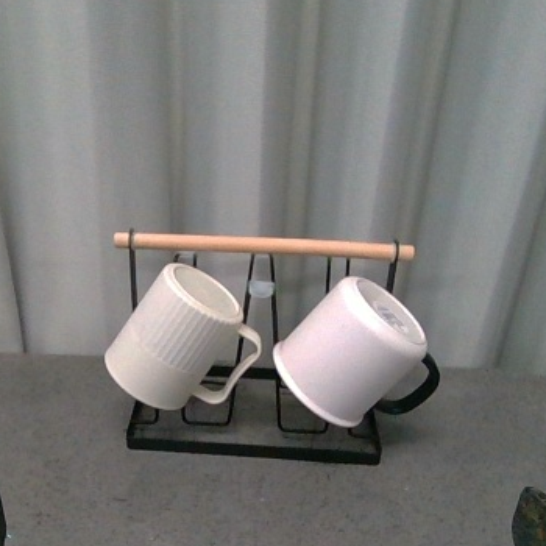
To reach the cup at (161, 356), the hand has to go left.
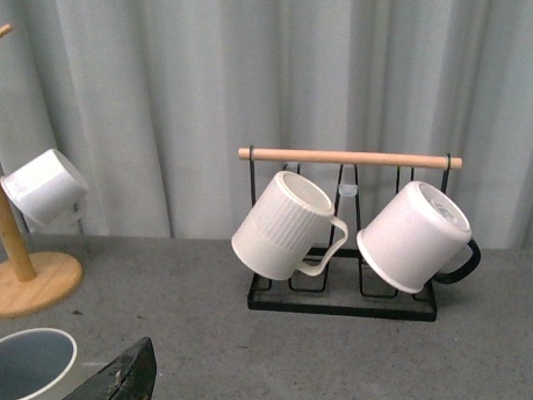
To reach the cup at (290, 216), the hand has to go left.
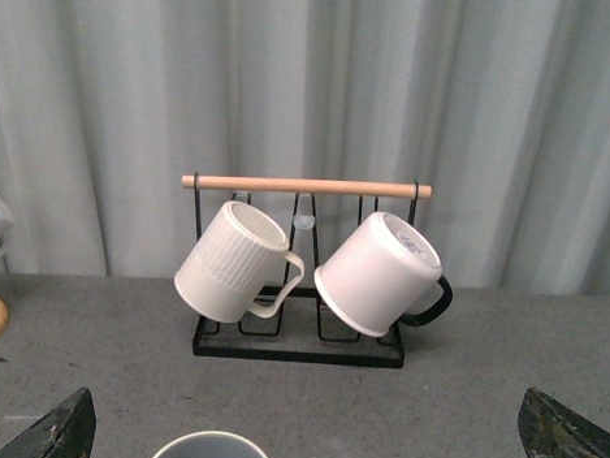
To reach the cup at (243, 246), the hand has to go left.
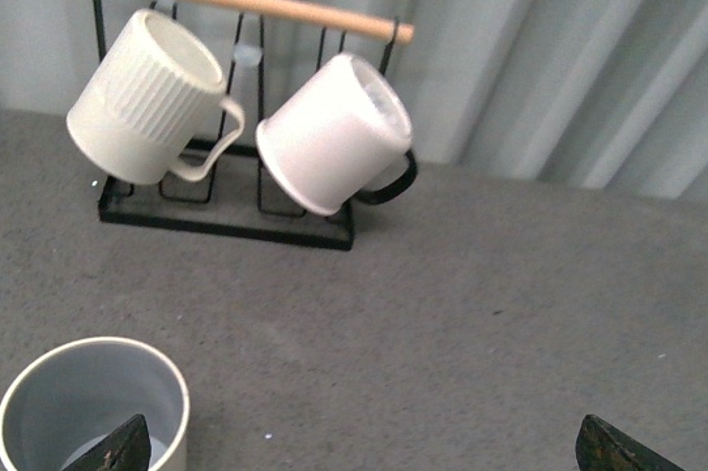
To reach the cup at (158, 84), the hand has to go left.
